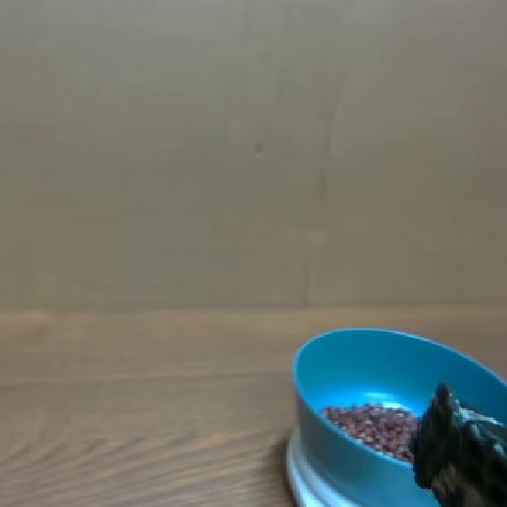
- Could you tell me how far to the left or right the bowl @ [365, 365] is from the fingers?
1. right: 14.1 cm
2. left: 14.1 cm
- 1
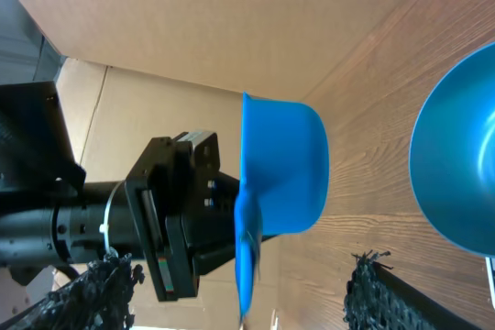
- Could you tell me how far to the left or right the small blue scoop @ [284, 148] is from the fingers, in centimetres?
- Right: 2.0 cm.
